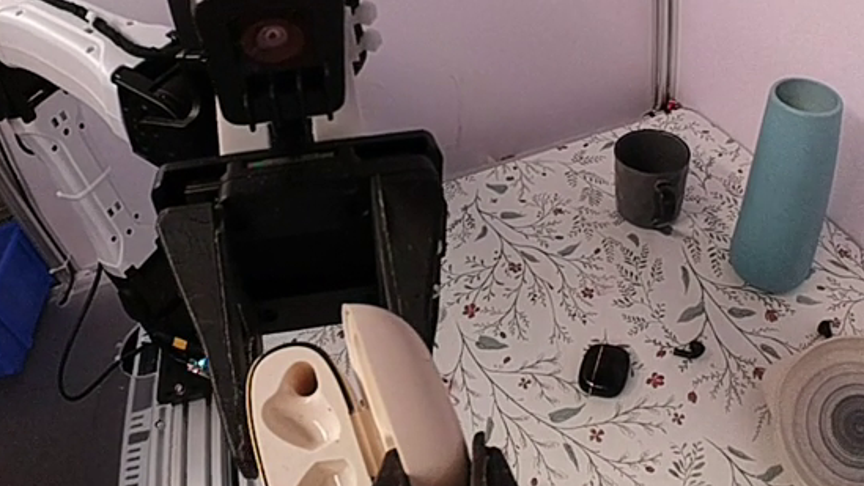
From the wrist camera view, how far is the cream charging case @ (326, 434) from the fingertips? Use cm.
roughly 2.6 cm

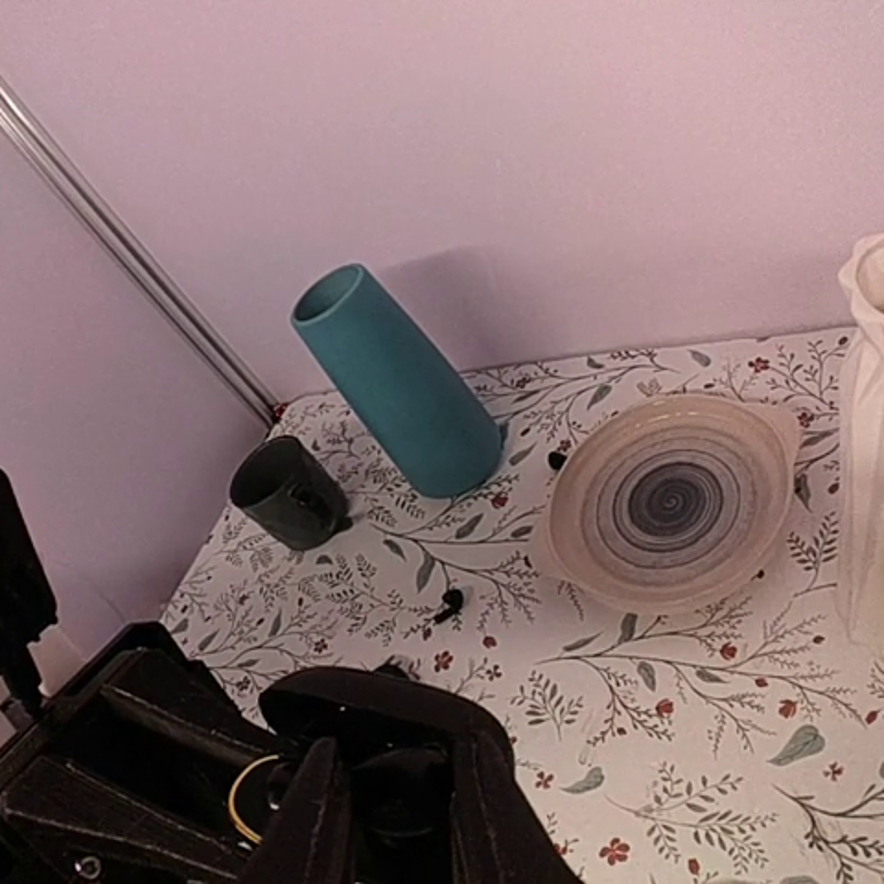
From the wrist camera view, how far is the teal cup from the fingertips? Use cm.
roughly 41.0 cm

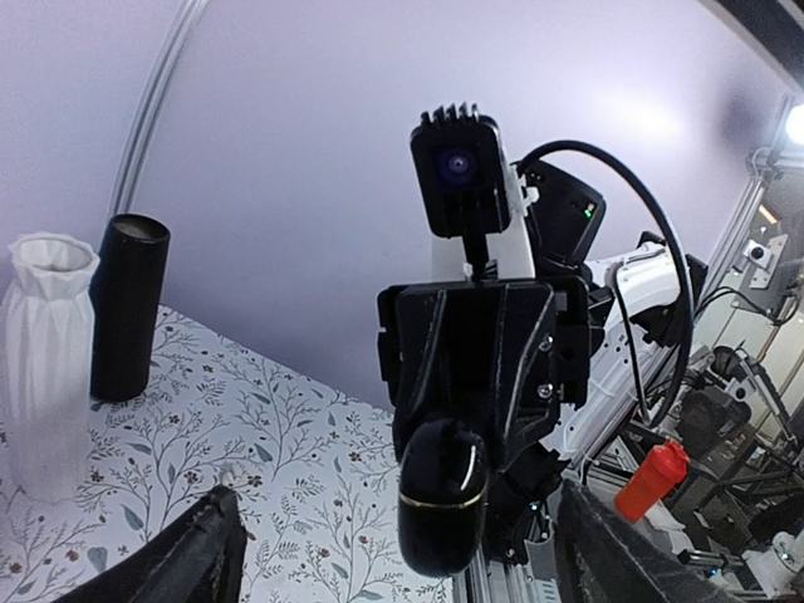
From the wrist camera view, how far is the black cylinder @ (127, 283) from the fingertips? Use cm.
roughly 40.3 cm

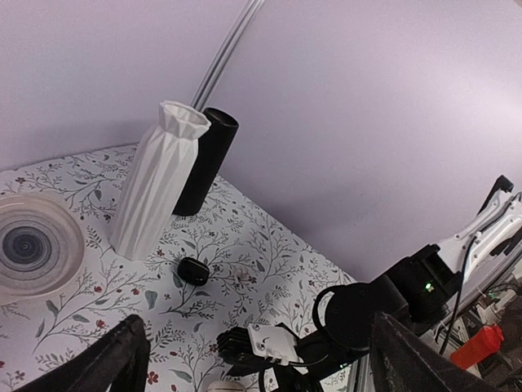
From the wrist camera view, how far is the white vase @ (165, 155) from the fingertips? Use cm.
roughly 26.6 cm

